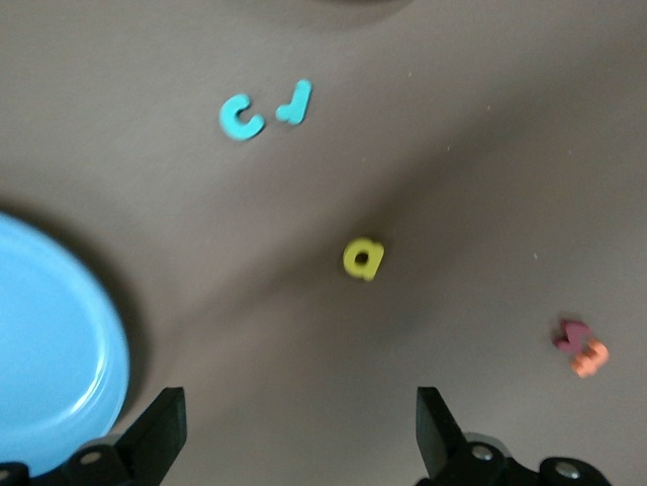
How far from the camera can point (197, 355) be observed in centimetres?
28.1

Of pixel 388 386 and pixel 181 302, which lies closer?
pixel 181 302

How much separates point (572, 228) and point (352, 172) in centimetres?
17.2

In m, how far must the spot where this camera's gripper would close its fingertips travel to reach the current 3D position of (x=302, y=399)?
0.15

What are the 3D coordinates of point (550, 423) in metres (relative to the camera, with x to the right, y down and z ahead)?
(0.195, 0.154, 0.339)

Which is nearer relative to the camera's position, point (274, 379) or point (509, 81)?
point (509, 81)

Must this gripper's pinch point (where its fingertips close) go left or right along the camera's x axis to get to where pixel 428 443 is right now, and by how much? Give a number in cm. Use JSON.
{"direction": "right", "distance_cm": 4.5}

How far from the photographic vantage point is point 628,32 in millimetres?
255

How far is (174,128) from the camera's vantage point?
0.782 ft

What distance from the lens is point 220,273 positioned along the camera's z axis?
0.875 feet

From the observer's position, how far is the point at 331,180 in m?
0.26

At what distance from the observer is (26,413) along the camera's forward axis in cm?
27.2

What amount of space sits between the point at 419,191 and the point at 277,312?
5.11 inches

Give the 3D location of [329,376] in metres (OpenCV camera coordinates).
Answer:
(0.002, 0.098, 0.299)

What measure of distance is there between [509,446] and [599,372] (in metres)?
0.10

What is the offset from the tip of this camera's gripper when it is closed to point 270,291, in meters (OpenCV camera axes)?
(-0.029, -0.032, 0.110)

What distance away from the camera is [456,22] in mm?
241

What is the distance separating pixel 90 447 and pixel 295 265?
0.575 feet

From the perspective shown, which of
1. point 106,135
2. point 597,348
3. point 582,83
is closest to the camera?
point 106,135

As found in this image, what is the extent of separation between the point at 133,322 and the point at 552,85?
32.5 cm

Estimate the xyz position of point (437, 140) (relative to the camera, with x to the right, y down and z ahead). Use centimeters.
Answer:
(7.3, -7.1, 26.0)

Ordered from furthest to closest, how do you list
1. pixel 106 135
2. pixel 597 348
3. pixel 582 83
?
pixel 597 348 > pixel 582 83 > pixel 106 135

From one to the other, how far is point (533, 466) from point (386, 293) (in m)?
0.23

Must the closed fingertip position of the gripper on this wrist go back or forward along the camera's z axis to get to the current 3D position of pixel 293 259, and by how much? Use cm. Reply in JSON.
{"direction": "forward", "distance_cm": 10.6}

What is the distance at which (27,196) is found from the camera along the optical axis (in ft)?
0.78

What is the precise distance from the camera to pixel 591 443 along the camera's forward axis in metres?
0.35
